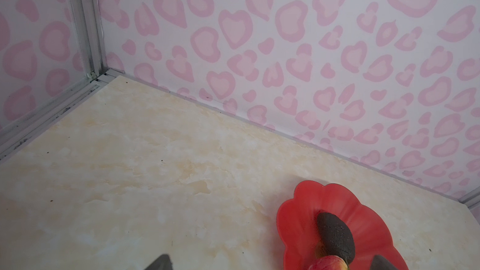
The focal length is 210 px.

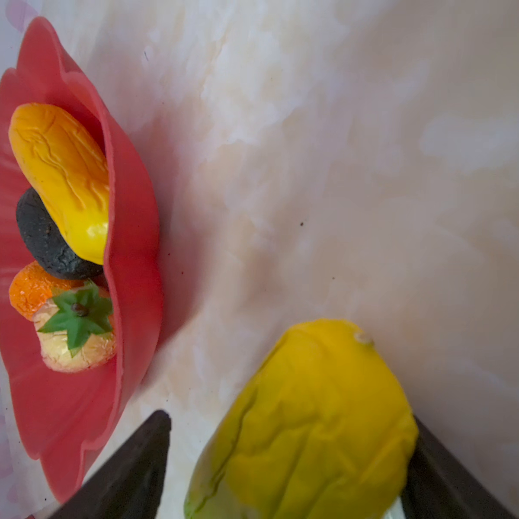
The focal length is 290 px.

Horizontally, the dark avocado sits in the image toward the left.
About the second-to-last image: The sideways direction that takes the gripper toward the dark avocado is right.
